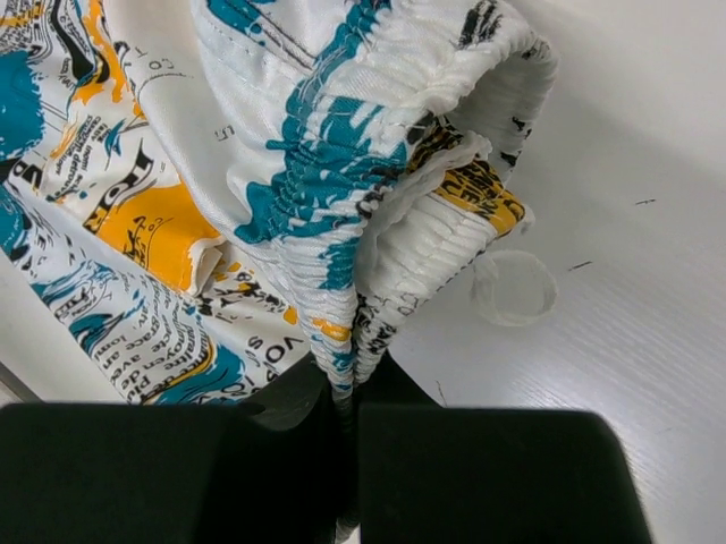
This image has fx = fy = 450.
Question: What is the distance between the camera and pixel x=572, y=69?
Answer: 0.183m

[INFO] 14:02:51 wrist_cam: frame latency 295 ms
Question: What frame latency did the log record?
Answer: The log recorded a frame latency of 295 ms.

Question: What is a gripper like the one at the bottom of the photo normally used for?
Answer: Grasping and holding objects

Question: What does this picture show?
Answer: A dark two-fingered gripper is pinching a gathered part of a white fabric item printed with teal, orange and black, above a pale surface.

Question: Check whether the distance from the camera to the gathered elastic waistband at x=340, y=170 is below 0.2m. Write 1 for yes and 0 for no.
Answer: 1

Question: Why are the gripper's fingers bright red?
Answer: They aren't red; the gripper's fingers are black.

